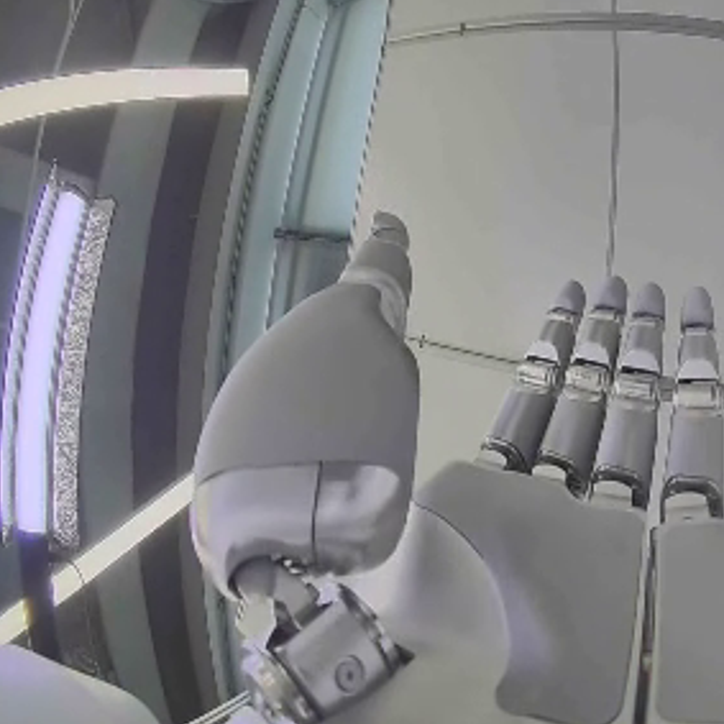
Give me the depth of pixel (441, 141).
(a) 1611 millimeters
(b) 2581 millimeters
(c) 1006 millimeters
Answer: c
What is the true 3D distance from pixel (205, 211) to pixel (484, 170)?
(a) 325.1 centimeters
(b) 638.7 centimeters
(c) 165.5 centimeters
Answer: c
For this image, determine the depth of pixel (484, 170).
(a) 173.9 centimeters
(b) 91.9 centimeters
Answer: b
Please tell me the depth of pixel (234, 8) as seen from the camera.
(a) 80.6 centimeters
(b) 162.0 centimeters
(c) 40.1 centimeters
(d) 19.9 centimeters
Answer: b
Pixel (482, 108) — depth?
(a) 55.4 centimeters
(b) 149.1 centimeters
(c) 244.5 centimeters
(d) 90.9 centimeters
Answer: d
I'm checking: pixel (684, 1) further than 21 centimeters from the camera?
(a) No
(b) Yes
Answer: b
